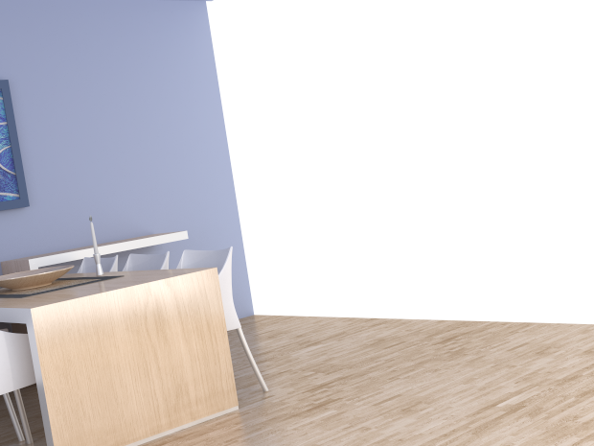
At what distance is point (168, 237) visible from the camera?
20.4 ft

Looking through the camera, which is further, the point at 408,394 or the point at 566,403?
the point at 408,394

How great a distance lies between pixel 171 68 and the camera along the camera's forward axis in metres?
6.90

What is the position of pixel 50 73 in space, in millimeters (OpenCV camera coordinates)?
(-1816, -1102, 6168)

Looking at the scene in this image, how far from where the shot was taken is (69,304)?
3.62 meters

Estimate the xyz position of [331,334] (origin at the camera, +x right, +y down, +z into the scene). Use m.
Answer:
(0.23, 0.77, 5.89)

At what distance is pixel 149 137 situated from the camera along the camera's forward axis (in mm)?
6717

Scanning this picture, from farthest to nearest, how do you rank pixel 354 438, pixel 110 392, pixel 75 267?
pixel 75 267 > pixel 110 392 > pixel 354 438

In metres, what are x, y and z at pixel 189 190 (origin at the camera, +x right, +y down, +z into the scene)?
(-0.89, -0.27, 6.94)

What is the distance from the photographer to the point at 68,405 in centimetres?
358

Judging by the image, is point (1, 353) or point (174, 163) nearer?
point (1, 353)

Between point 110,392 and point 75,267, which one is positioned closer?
point 110,392

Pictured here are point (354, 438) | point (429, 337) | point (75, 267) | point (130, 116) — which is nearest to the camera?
point (354, 438)

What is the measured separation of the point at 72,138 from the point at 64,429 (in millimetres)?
3165

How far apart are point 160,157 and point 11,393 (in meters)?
2.28

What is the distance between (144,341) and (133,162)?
2.98 metres

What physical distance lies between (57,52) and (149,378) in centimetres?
327

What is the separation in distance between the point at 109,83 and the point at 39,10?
0.75 meters

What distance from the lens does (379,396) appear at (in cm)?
409

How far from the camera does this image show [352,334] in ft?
19.0

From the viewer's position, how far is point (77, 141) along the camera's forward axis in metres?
6.28

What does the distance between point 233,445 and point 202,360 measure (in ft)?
1.90

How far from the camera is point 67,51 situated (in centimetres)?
627
